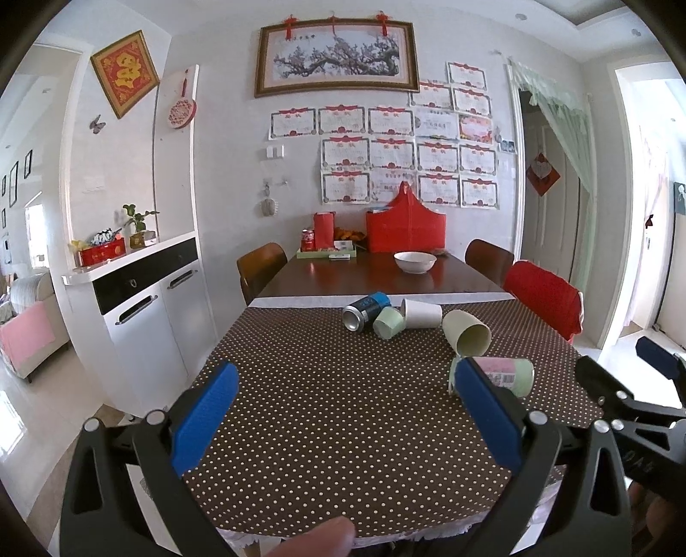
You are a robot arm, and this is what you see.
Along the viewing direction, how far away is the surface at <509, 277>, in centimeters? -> 94.9 cm
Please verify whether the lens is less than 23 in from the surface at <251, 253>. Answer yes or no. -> no
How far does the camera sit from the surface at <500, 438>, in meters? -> 0.067 m
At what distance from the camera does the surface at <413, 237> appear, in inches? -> 52.9 in
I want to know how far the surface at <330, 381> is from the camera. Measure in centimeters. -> 44.1 cm
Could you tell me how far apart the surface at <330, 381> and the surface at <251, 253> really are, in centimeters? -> 82.6 cm
